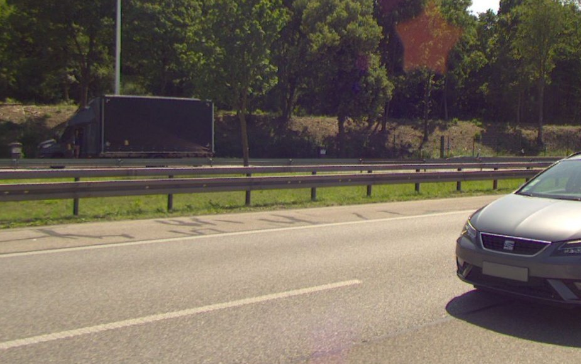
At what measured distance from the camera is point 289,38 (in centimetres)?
5089

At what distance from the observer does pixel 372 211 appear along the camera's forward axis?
45.6ft

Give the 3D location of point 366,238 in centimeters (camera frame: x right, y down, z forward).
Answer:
(121, 85, 983)

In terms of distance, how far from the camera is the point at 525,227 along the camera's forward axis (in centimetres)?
567

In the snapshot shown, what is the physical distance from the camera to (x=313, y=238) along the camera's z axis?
9.76 m

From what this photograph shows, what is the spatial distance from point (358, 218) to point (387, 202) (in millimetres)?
3713

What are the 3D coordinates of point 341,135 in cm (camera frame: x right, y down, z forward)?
(401, -352, 4829)

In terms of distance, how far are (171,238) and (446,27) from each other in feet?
158

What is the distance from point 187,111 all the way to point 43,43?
2334 centimetres

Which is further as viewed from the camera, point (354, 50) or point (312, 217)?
point (354, 50)

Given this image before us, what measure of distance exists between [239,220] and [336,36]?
3310 centimetres

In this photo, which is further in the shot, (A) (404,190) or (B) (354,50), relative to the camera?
(B) (354,50)

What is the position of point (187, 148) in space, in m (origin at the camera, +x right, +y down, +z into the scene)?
(-5.70, -1.78, 35.29)

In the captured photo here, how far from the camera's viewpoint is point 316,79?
1879 inches

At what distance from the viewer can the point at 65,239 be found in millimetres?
9698

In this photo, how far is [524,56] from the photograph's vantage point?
218 feet

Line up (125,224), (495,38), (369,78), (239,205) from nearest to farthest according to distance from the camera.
(125,224), (239,205), (369,78), (495,38)

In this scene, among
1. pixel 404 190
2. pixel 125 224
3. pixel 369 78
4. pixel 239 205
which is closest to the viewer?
pixel 125 224

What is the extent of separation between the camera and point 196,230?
10867mm

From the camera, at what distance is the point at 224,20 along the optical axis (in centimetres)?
2329

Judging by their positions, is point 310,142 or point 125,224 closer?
point 125,224

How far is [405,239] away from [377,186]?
11522 mm

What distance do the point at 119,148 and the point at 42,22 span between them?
1582 cm
